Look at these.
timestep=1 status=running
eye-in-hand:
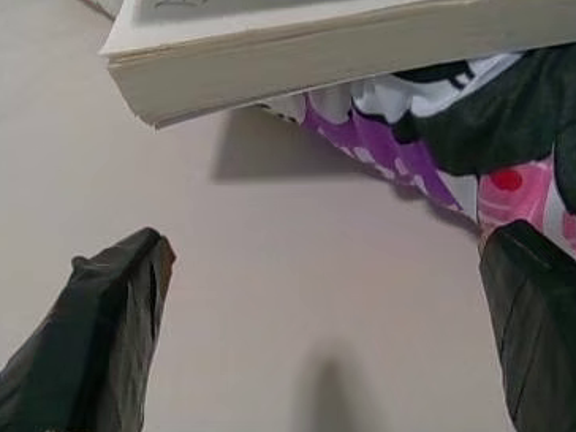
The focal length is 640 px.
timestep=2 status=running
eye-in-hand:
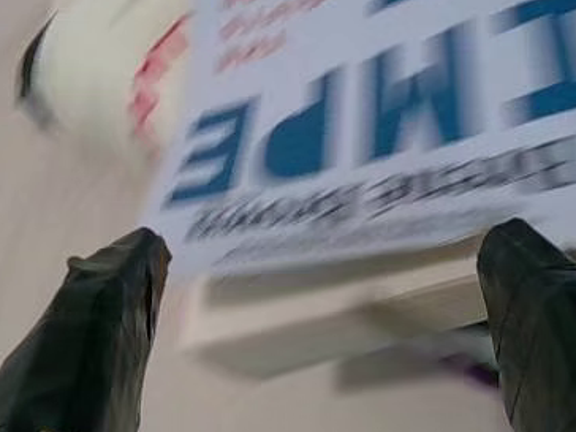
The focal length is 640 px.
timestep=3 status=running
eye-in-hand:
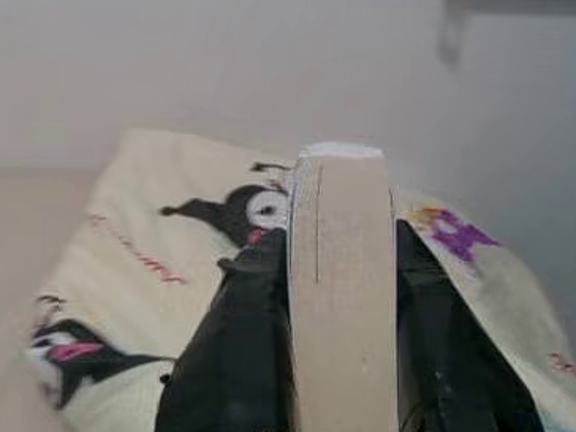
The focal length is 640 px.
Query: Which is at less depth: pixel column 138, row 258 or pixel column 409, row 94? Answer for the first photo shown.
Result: pixel column 138, row 258
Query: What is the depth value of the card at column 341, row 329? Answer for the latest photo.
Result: 8.0 cm
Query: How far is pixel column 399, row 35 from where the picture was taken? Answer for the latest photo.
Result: 85.7 cm
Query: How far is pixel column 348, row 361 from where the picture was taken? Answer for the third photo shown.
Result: 7.8 cm
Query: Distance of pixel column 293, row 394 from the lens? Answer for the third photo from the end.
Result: 19.8 cm
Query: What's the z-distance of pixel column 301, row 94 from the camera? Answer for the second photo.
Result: 20.2 cm
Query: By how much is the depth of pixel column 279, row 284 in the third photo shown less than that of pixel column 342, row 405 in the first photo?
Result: 10.8 cm
